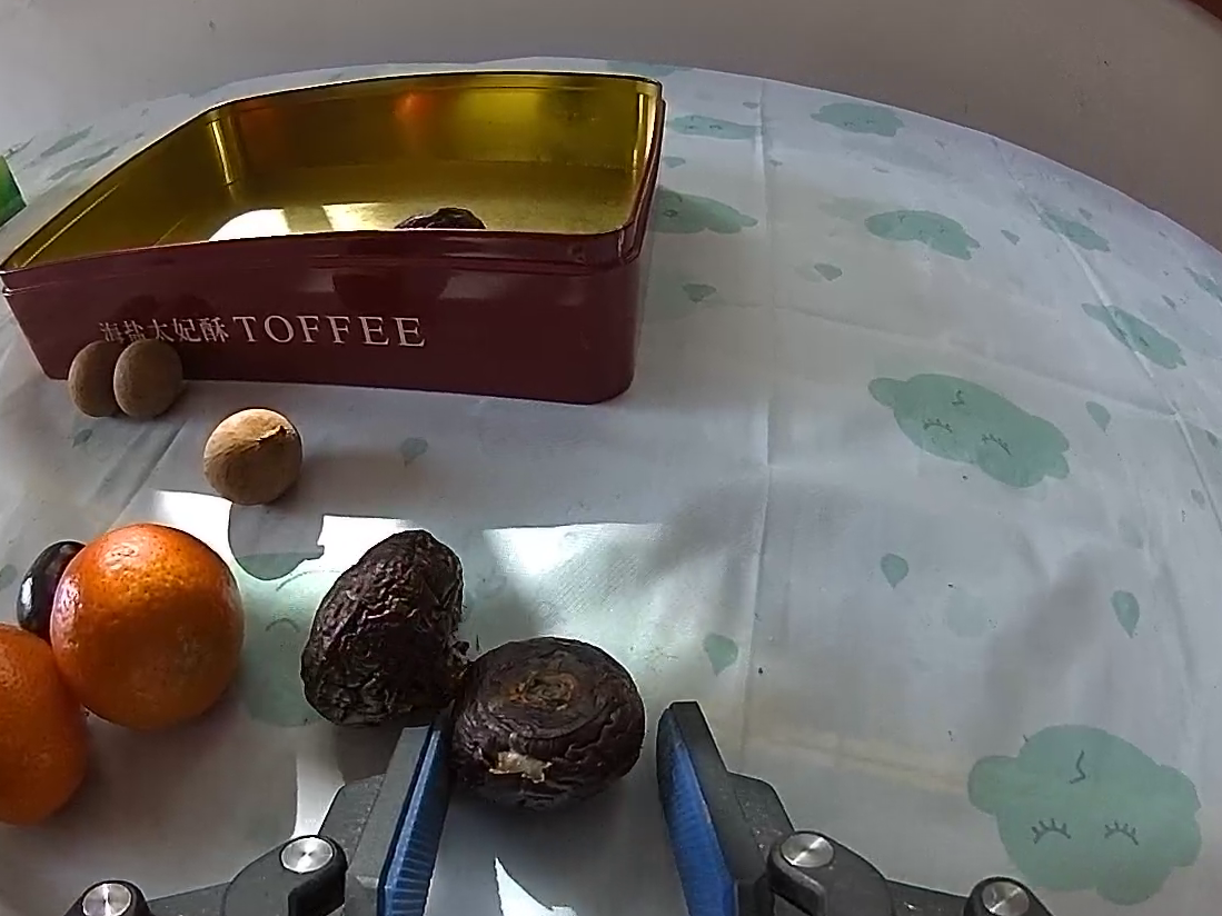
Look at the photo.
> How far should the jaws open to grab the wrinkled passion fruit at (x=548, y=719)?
about 1.3 inches
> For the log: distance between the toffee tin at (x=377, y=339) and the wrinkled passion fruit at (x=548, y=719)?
about 4.7 inches
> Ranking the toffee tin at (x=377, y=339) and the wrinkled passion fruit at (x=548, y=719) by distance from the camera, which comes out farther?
the toffee tin
